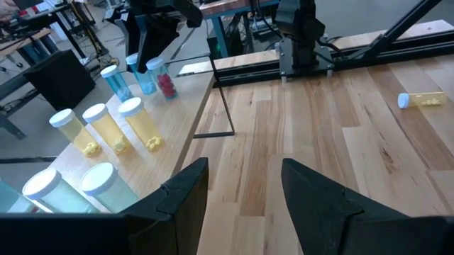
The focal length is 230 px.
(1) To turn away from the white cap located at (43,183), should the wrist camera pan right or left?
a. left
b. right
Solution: b
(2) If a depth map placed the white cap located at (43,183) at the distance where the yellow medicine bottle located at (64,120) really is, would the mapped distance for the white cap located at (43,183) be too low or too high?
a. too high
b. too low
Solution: a
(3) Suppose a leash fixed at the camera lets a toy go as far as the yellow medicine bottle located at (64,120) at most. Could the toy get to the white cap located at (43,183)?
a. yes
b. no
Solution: a
